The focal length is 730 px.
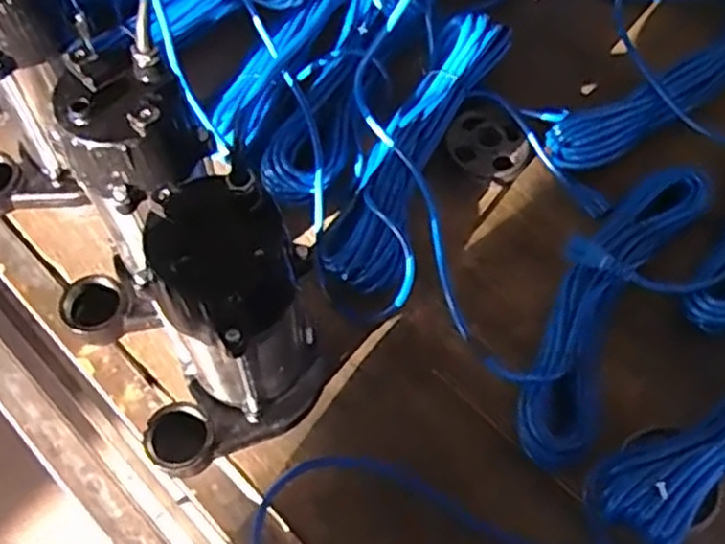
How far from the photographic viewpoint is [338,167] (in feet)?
2.45

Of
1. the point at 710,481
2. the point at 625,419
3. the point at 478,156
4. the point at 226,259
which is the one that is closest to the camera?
the point at 226,259

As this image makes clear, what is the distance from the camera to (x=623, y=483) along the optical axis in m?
0.56

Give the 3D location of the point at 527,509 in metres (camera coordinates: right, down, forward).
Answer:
(0.142, 0.204, 0.631)

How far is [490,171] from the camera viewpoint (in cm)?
77.4

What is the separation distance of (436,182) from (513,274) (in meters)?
0.12

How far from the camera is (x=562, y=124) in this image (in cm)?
78.8

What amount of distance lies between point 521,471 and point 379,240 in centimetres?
24.6

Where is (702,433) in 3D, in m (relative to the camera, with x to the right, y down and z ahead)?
(0.270, 0.128, 0.581)

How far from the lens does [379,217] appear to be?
0.71 metres

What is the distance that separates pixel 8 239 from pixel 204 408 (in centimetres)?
31.6

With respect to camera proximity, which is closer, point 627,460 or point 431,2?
point 627,460

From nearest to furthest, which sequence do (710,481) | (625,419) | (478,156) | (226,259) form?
(226,259) → (710,481) → (625,419) → (478,156)

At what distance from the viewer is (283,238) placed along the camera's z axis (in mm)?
456

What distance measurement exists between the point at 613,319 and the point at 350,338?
9.83 inches

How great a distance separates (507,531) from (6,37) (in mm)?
564

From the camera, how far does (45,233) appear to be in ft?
2.51

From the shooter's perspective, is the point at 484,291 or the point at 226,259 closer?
the point at 226,259

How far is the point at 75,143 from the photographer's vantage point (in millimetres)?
475

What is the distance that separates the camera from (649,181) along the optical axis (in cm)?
75.2

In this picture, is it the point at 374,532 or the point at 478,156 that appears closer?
the point at 374,532

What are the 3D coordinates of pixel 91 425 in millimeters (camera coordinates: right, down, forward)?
(-486, 276, 1315)

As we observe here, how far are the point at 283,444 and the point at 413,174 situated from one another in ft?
0.95
